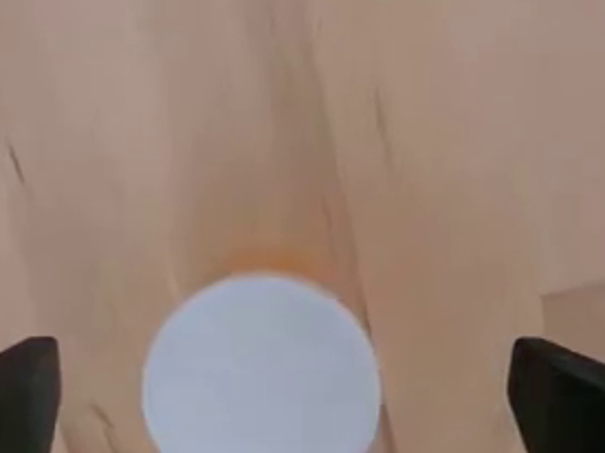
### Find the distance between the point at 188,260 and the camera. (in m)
0.195 meters

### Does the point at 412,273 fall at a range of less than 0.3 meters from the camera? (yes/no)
Yes

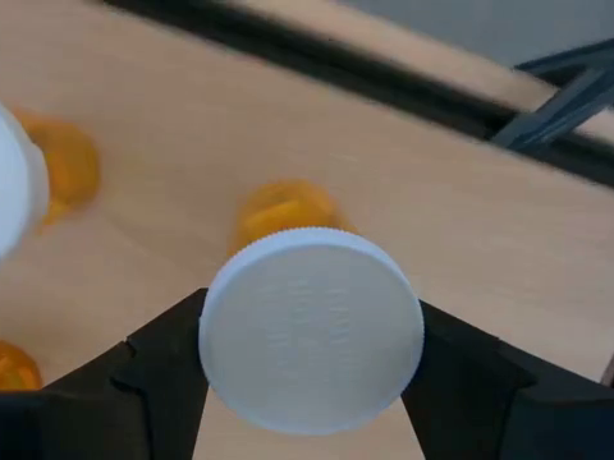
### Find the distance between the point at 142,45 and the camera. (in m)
0.150 meters

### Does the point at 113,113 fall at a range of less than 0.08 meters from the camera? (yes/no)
No

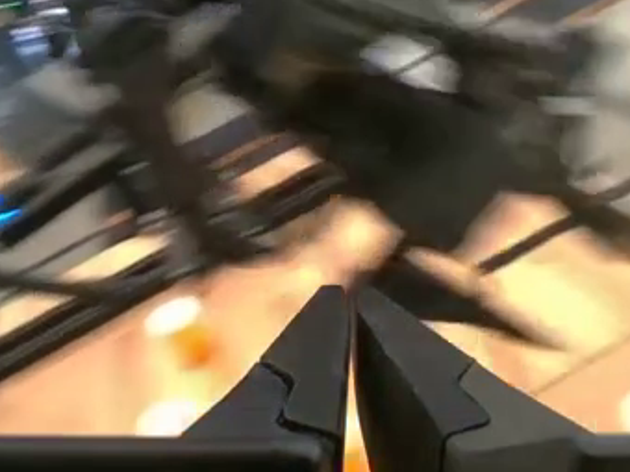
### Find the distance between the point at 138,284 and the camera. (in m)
0.799 meters

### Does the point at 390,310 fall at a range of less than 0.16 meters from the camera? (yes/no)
Yes

